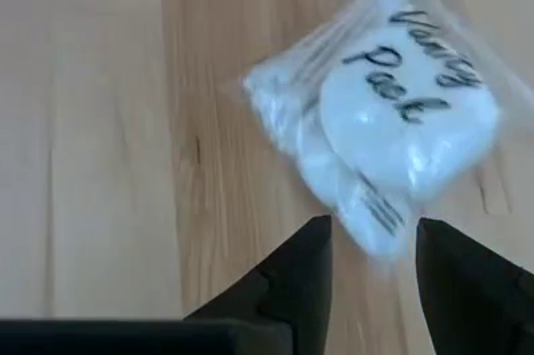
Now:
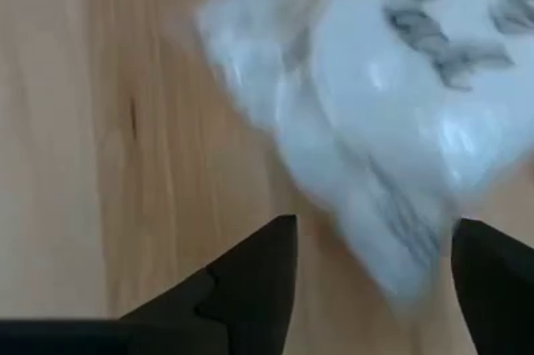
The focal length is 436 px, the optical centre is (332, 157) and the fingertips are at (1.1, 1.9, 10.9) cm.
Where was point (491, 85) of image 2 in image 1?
[437, 120]
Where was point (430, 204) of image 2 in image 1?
[398, 198]
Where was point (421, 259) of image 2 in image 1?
[393, 232]
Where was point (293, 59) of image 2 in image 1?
[307, 106]
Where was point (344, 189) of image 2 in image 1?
[342, 190]
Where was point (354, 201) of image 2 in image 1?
[349, 198]
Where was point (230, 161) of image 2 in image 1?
[263, 176]
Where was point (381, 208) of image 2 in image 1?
[366, 201]
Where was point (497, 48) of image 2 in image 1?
[439, 96]
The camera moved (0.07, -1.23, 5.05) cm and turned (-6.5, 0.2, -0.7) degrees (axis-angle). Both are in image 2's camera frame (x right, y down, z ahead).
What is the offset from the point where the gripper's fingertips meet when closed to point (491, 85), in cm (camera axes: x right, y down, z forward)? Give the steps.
Match in image 1: (437, 120)
Lens distortion: small
Without the rotation = (437, 120) rotated by (6.5, -0.2, 0.7) degrees = (438, 71)
Parallax in x = 438 − 491 = -53 px
Pixels from centre = 438 − 332 = 106 px
Depth = (focal length × move right − pixels from centre × move ahead) / parallax = (436 × 0.07 − 106 × 5.05) / (-53) = (30.52 − 535.3) / (-53) = -504.78 / (-53) = 9.5 cm
Right of the camera = (x − centre x) × depth / focal length = (491 − 332) × 9.5 / 436 = 3.5 cm
Down from the camera = (y − centre y) × depth / focal length = (85 − 157) × 9.5 / 436 = -1.6 cm
Offset = (right, down, depth) − fingertips = (3.5, -1.6, 9.5) − (1.1, 1.9, 10.9) = (2.4, -3.5, -1.4) cm
If I closed now, would that point be between the fingertips? no
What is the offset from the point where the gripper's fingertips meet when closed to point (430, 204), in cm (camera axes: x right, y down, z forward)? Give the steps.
Match in image 1: (398, 198)
Lens distortion: small
Without the rotation = (398, 198) rotated by (6.5, -0.2, 0.7) degrees = (396, 149)
Parallax in y = 149 − 204 = -55 px
Pixels from centre = 149 − 157 = -8 px
Depth = (focal length × move down − pixels from centre × move ahead) / parallax = (436 × (-1.23) − (-8) × 5.05) / (-55) = (-536.28 − (-40.4)) / (-55) = -495.88 / (-55) = 9.0 cm
Right of the camera = (x − centre x) × depth / focal length = (430 − 332) × 9.0 / 436 = 2.0 cm
Down from the camera = (y − centre y) × depth / focal length = (204 − 157) × 9.0 / 436 = 1.0 cm
Offset = (right, down, depth) − fingertips = (2.0, 1.0, 9.0) − (1.1, 1.9, 10.9) = (0.9, -0.9, -1.9) cm
If I closed now, would that point be between the fingertips? maybe
